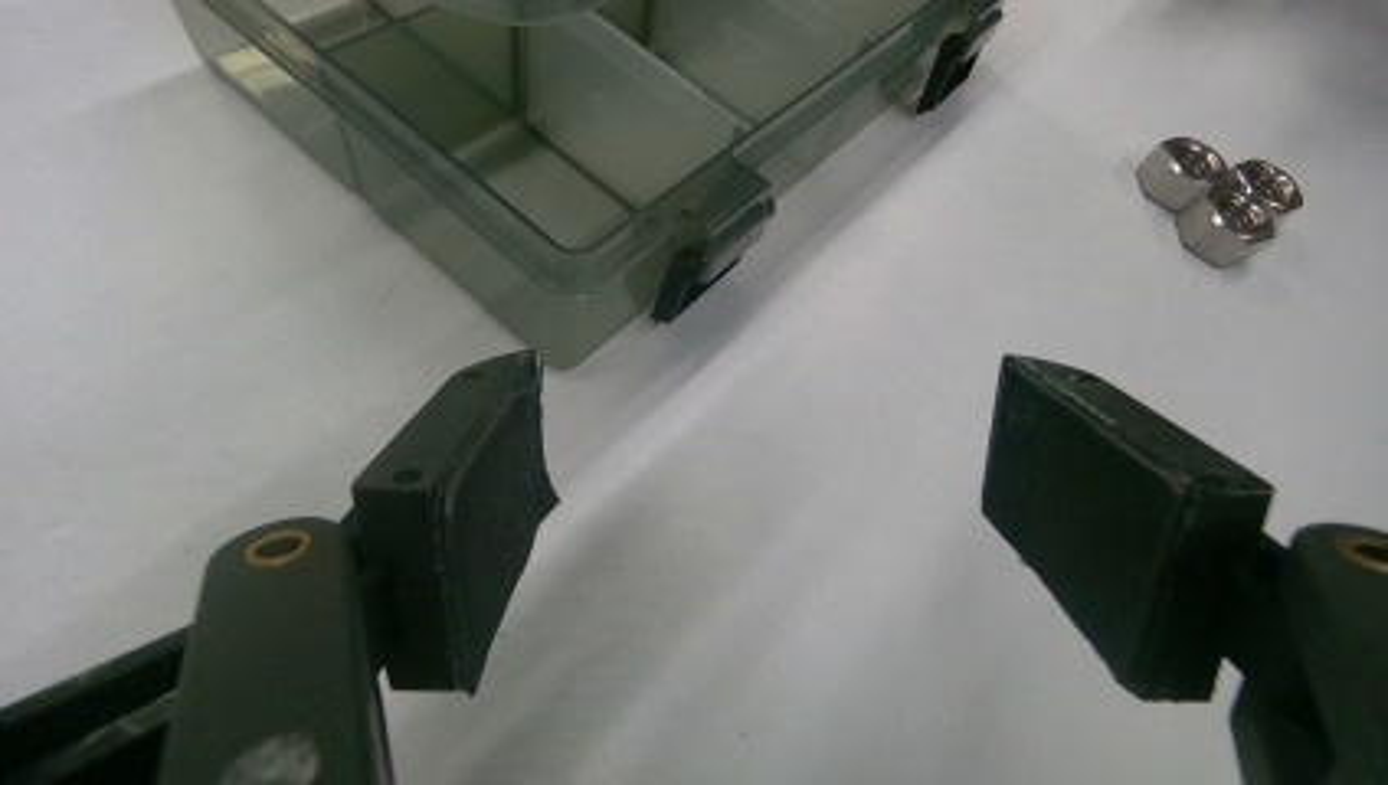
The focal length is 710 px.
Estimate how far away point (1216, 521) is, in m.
0.07
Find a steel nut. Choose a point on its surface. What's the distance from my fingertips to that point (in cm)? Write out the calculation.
Where the fingertips would meet: at (757, 405), depth ~ 11.2 cm
Steel nut: at (1225, 227), depth ~ 20.3 cm
Forward = object depth - fingertip depth = 20.3 - 11.2 = 9.1 cm
Right of the fingertips ~ 14.3 cm
Down from the fingertips ~ -5.0 cm
Straight-line distance = sqrt(forward**2 + right**2 + down**2) = sqrt(9.1**2 + 14.3**2 + (-5.0)**2) = 17.7 cm
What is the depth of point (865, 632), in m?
0.14
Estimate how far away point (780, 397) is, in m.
0.16
